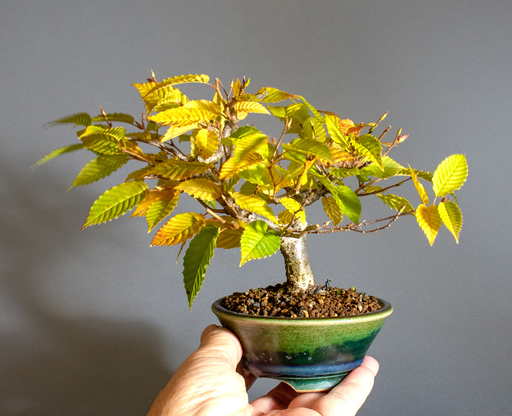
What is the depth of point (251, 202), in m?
0.415
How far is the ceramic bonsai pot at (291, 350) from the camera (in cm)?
42.8
